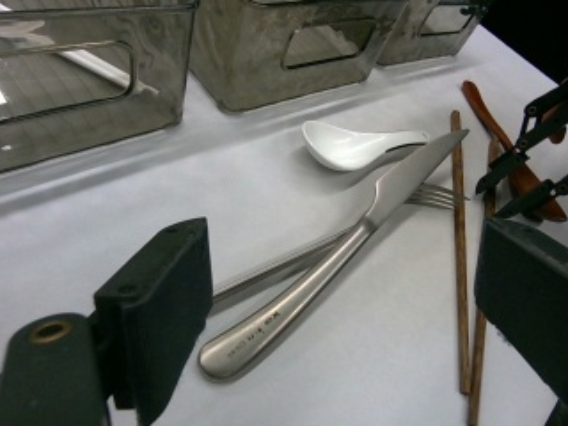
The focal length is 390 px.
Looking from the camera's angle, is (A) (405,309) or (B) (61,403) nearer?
(B) (61,403)

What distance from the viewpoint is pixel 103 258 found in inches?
7.06

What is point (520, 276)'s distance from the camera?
7.8cm

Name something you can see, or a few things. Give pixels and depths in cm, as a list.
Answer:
- white spoon (347, 146): 25.7 cm
- knife (338, 249): 20.0 cm

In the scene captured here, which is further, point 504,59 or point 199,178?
point 504,59

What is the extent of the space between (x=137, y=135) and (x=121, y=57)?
0.072m

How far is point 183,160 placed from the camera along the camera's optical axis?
8.90 inches

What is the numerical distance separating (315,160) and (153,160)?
101mm

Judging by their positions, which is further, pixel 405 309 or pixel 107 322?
pixel 405 309

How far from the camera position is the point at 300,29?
0.761 feet

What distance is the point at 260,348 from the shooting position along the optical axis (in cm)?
16.9

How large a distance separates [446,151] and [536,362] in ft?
0.646

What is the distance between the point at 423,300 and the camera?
0.214m

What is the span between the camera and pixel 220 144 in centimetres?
24.2

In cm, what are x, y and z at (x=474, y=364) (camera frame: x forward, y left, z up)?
(19.6, -10.1, -8.1)

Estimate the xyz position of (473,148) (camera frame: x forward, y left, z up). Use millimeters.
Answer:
(324, -166, 57)

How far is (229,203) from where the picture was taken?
0.712ft
